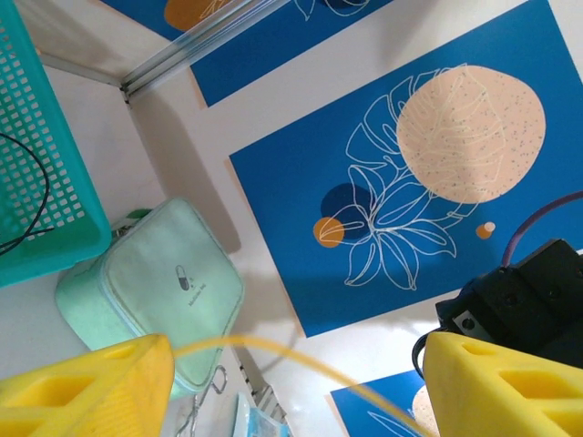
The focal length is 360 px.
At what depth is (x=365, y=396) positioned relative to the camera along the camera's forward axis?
0.730m

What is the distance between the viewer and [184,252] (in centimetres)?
55.2

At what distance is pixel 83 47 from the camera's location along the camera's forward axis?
0.622 metres

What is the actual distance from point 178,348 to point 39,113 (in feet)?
1.080

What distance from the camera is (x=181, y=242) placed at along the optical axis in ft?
1.824

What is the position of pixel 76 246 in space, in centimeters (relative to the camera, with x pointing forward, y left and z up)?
(38.6, 23.4, -3.1)

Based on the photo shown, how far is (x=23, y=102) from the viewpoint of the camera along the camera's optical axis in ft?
1.349

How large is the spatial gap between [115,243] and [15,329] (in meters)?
0.132

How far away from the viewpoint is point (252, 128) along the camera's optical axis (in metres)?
0.732

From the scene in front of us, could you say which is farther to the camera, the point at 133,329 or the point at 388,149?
the point at 388,149

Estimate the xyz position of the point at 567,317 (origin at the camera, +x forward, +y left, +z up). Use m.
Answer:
(0.155, -0.120, -0.043)

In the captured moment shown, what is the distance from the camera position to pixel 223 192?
765 millimetres

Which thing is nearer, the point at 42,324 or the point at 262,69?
the point at 42,324

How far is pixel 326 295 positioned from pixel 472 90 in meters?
0.464

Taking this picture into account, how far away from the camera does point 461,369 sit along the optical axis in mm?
74

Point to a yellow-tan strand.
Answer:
(310, 360)

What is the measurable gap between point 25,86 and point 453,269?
2.294 ft
